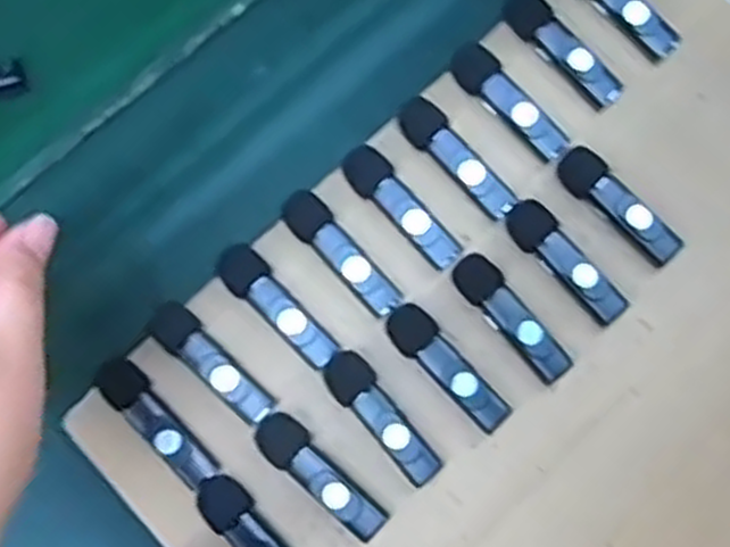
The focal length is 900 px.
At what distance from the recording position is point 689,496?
14.82 inches

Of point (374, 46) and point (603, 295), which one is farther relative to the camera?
point (374, 46)

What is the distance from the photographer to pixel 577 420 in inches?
14.98

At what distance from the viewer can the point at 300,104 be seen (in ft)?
1.370

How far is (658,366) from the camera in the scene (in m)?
0.386

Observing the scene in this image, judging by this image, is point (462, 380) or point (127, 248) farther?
point (127, 248)

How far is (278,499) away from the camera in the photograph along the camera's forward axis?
37.5 cm

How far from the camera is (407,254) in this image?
0.392 meters

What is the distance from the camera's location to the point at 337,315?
1.290ft

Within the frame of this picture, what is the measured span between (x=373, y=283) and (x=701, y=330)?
0.146 metres

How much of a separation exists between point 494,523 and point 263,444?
10.3 cm

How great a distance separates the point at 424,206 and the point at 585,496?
0.142 metres

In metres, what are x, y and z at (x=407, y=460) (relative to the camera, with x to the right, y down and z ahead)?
(0.018, 0.077, 0.370)

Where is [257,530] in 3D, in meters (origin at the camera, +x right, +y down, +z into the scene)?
(-0.044, 0.105, 0.367)

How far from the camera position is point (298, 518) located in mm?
373

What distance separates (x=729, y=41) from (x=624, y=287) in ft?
0.415

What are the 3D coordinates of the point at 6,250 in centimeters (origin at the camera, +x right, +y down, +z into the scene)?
(-10.9, -0.7, 27.9)

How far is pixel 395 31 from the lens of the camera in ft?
1.368

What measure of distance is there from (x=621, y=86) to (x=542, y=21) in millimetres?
47

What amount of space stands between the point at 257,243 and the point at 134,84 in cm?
11.0
